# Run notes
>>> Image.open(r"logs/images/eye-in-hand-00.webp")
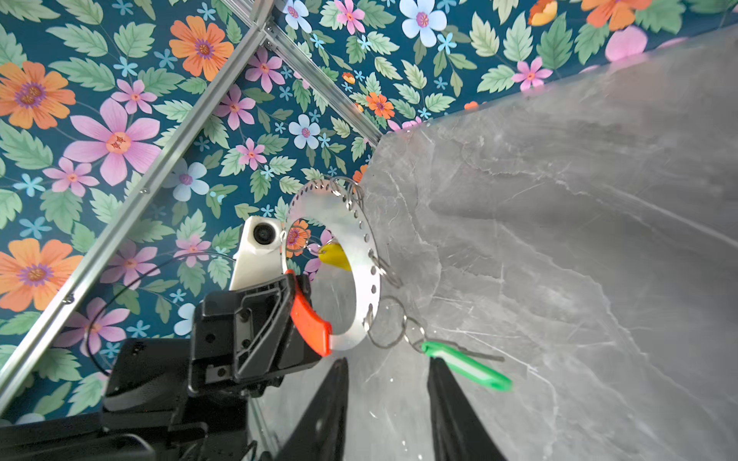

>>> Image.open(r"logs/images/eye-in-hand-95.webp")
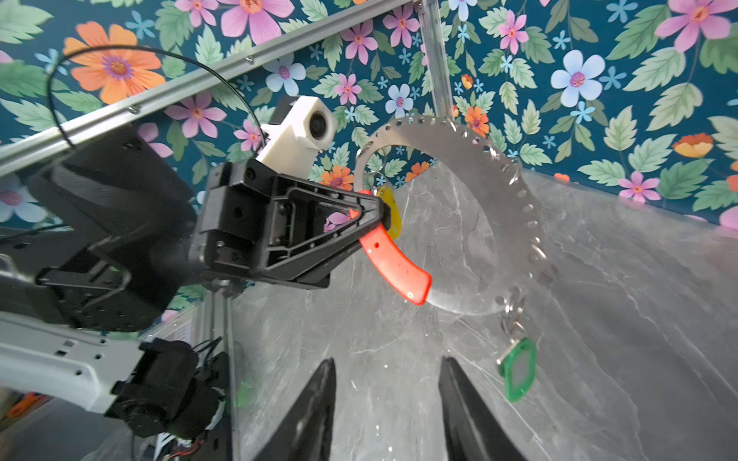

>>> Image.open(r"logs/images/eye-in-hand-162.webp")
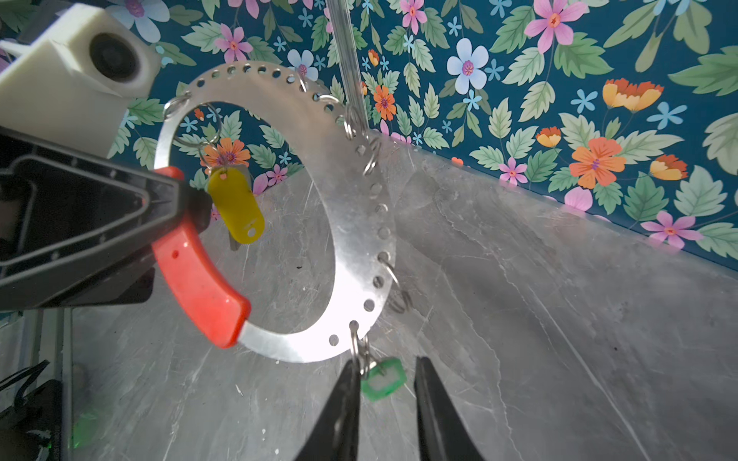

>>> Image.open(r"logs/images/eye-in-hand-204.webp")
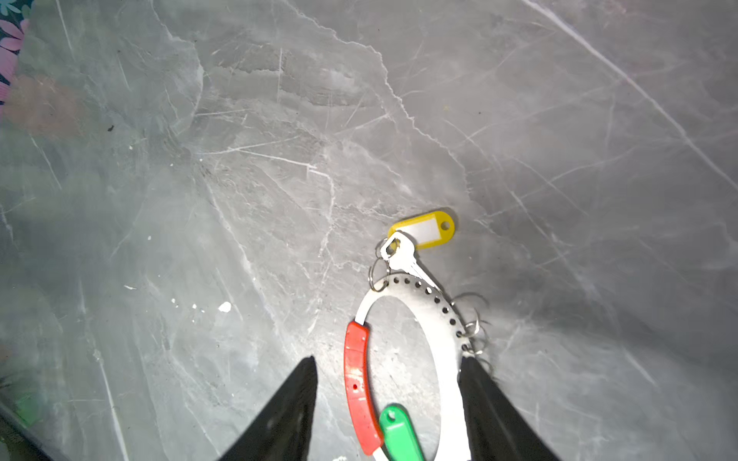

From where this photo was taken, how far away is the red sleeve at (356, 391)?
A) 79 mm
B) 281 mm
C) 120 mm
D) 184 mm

D

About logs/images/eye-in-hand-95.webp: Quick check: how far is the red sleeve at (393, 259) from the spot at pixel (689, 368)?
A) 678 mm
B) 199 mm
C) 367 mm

C

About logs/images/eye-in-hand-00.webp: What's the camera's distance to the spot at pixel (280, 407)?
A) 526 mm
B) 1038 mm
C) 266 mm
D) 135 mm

A

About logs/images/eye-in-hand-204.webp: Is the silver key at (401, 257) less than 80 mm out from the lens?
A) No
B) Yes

A

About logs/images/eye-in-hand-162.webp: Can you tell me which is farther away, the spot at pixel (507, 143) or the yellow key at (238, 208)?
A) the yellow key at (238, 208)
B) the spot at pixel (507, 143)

B

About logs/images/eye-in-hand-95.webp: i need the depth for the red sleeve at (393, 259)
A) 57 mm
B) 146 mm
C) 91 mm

B

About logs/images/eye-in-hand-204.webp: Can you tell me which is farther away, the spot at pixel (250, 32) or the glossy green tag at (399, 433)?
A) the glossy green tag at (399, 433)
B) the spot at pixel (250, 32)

B

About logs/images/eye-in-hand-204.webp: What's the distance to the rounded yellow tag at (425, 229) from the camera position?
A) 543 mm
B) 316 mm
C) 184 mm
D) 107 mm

C

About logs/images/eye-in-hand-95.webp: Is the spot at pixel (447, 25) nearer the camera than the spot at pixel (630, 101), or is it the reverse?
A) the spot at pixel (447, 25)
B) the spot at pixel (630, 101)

B

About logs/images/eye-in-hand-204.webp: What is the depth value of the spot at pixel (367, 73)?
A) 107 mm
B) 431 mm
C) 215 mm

C

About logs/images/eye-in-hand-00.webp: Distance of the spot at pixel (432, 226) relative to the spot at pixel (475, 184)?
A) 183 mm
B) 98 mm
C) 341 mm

B

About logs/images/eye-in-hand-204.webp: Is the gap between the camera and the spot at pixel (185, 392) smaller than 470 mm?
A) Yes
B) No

A

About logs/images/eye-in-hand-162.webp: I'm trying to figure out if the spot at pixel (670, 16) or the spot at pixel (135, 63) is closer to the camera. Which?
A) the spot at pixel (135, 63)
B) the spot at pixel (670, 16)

A

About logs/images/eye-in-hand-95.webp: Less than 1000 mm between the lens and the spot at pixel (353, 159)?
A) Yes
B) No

A

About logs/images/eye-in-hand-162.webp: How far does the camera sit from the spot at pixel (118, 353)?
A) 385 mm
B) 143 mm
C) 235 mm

A

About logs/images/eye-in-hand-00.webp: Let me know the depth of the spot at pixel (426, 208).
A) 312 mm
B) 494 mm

B

